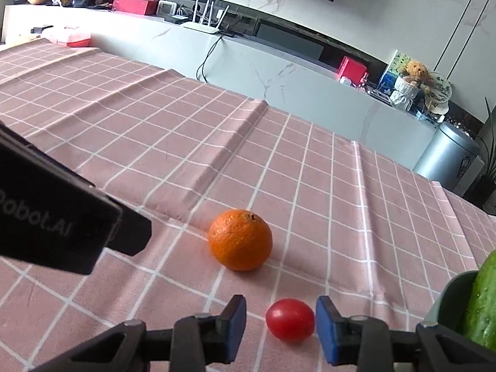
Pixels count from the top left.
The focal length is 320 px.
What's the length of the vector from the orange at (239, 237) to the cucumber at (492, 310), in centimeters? 16.4 cm.
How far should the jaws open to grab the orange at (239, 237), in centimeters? 4.3 cm.
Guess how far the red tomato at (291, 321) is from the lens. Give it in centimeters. 18.3 cm.
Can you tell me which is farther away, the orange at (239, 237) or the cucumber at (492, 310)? The orange.
